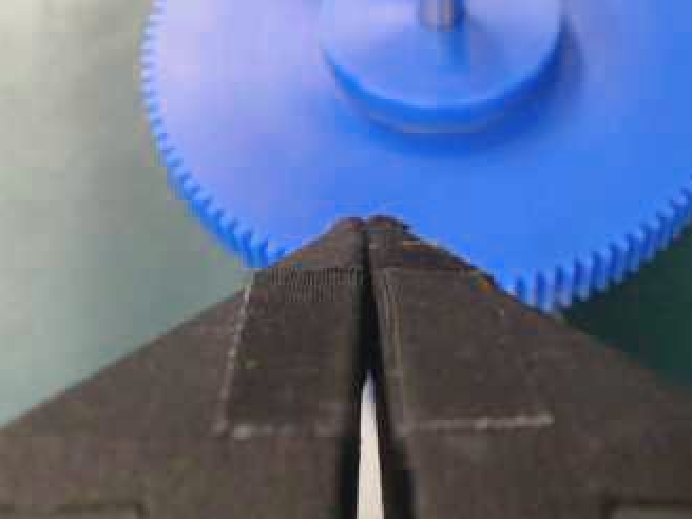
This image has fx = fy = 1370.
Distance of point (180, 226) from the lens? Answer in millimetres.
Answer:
approximately 367 millimetres
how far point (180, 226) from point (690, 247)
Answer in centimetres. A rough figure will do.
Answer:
approximately 13 centimetres
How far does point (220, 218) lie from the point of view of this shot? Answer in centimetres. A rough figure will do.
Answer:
approximately 31 centimetres
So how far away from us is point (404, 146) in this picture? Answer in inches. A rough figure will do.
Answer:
approximately 12 inches
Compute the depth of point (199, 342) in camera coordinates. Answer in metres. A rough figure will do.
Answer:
approximately 0.11 metres
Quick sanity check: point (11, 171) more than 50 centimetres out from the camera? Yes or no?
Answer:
no
